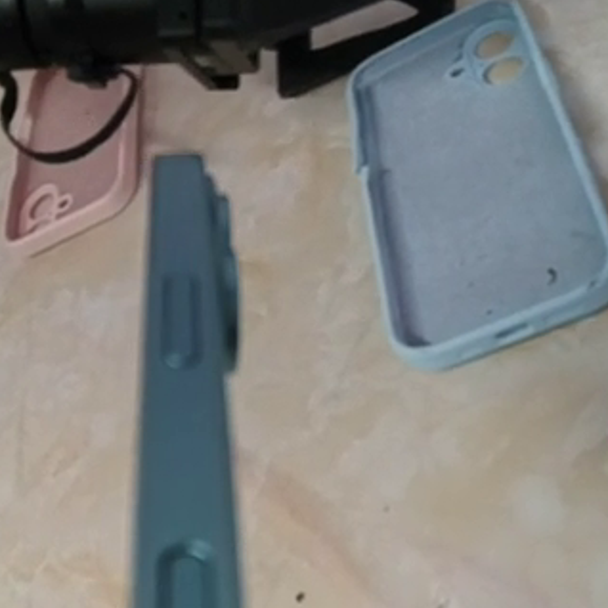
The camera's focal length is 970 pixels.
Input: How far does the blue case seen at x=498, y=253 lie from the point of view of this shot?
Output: 307 millimeters
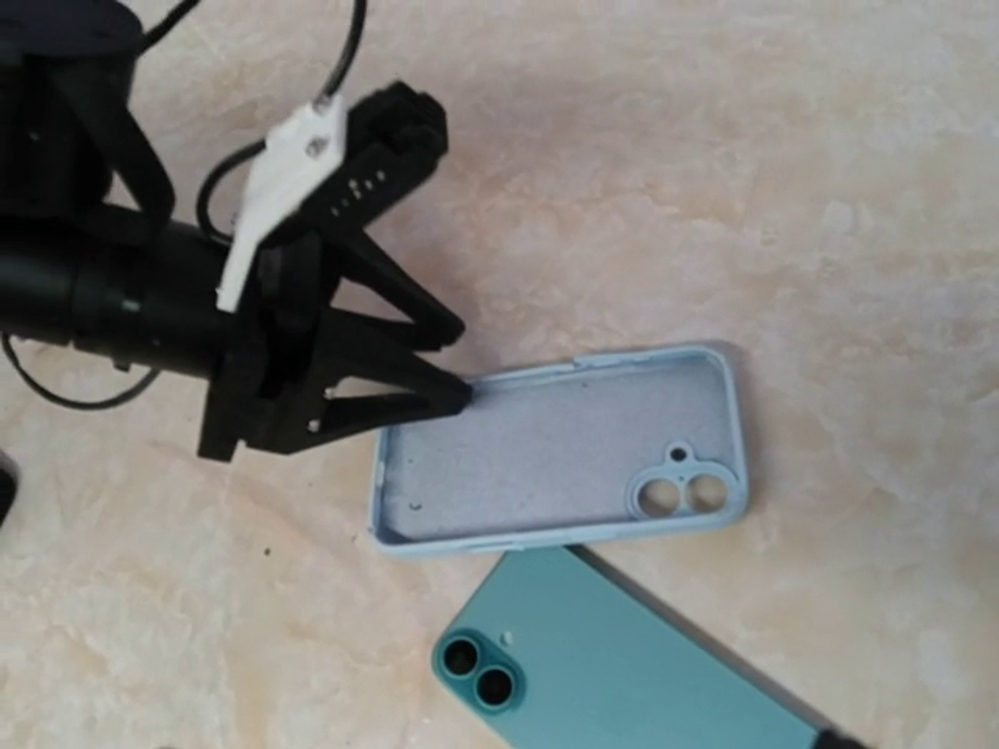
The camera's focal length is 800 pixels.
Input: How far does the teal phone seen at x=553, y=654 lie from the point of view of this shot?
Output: 283 millimeters
